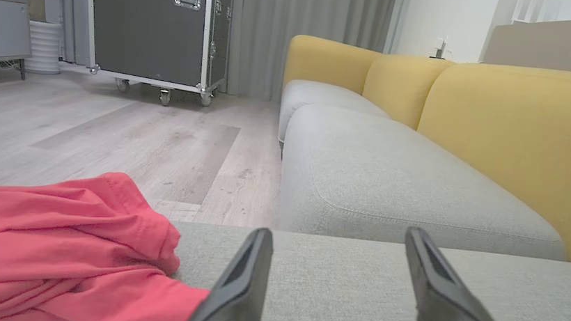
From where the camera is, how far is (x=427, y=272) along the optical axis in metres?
0.081

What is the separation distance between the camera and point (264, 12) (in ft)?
11.099

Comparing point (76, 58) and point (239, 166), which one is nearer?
point (239, 166)

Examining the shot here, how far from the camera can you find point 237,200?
1287 millimetres

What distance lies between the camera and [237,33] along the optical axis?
3.433 metres

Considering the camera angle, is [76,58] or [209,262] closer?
[209,262]

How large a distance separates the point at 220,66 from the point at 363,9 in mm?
1477

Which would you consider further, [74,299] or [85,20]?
[85,20]

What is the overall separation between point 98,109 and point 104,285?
2.183 meters

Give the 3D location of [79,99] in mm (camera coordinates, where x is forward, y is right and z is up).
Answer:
(2286, -1227, 356)

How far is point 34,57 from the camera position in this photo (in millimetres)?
2723

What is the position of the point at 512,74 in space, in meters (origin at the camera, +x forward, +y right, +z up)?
(1.040, 0.725, 0.281)

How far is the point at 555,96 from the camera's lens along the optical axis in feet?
2.649

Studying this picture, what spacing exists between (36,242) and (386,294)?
0.249 meters

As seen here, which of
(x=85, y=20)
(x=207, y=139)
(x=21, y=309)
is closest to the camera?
(x=21, y=309)

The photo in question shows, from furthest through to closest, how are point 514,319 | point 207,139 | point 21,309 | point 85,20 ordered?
point 85,20, point 207,139, point 514,319, point 21,309

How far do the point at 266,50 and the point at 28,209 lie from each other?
340.4 cm

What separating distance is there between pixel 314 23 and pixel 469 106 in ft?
8.181

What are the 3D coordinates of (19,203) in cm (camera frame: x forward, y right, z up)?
(23.5, -16.8, -2.8)

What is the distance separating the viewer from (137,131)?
6.165ft

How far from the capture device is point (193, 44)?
2.405 metres

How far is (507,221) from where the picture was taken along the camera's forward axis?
2.034 ft

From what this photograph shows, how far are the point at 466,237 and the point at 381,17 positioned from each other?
3.230m
